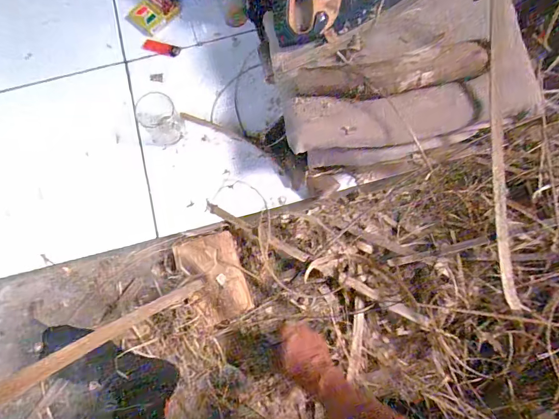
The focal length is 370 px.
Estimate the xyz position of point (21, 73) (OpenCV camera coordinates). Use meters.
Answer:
(-0.547, -0.288, 0.812)

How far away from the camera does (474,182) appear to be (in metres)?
0.675

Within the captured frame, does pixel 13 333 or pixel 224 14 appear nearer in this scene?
pixel 13 333

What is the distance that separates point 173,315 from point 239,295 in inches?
4.97

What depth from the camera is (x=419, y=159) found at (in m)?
0.711

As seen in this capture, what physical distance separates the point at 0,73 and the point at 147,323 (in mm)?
619

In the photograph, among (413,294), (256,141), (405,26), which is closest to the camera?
(405,26)

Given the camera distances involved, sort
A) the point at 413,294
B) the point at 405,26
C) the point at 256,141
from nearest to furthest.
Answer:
1. the point at 405,26
2. the point at 413,294
3. the point at 256,141

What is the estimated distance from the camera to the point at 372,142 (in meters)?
0.599

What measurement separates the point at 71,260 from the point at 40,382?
0.237m

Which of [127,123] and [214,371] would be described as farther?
[127,123]

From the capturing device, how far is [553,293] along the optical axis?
0.572 meters

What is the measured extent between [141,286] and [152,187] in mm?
196

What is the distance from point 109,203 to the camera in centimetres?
74.3

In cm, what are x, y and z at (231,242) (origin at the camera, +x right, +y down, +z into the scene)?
(-9.1, 6.4, 70.9)

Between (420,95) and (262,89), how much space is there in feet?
1.047

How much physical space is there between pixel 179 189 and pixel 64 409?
46.8 centimetres

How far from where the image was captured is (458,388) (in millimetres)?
596

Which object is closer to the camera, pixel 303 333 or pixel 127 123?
pixel 303 333

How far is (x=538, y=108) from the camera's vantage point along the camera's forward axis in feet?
1.920

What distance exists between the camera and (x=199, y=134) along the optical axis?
29.89 inches

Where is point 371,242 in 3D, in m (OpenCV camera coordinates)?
(0.179, 0.065, 0.718)

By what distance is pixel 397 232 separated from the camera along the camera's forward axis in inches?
27.78
